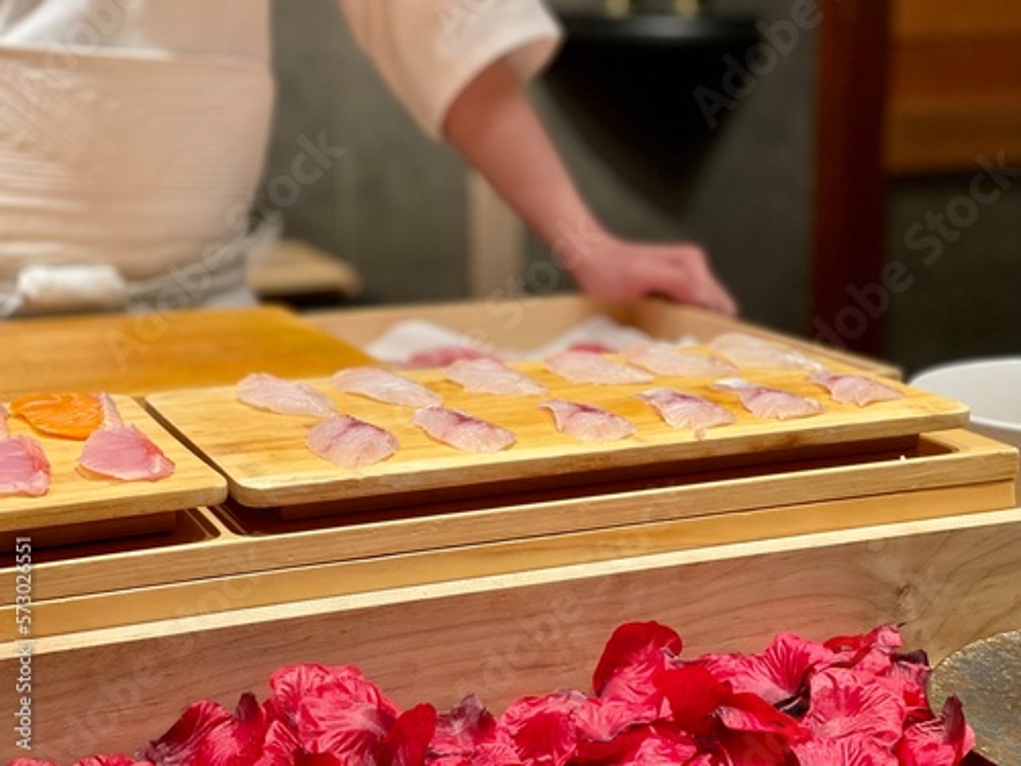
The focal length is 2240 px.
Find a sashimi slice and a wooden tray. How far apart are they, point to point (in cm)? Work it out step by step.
Sashimi slice: at (674, 360), depth ≈ 149.6 cm
Wooden tray: at (540, 448), depth ≈ 129.1 cm
Gap across the image ≈ 10.7 cm
Depth gap = 149.6 - 129.1 = 20.5 cm
Total distance = √(gap across the image² + depth gap²) = √(10.7² + 20.5²) = 23.1 cm
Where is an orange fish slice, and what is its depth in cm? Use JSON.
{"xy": [60, 413], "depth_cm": 132.8}
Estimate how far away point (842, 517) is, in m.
1.346
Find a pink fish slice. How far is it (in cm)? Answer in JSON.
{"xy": [760, 354], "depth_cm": 151.9}
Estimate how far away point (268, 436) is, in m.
1.313
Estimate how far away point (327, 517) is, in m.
1.268
